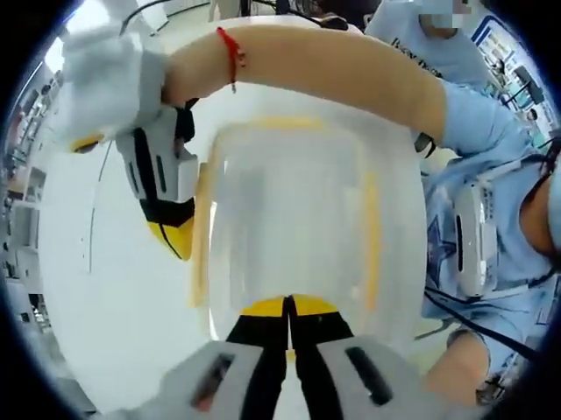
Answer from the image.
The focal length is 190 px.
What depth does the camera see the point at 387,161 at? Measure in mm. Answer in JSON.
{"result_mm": 230}

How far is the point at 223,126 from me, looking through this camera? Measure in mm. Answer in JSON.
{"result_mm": 233}

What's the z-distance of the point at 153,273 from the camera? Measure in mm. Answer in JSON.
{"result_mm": 191}

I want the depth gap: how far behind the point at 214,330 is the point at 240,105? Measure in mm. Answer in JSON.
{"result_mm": 60}

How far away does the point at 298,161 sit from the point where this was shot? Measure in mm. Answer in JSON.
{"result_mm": 225}

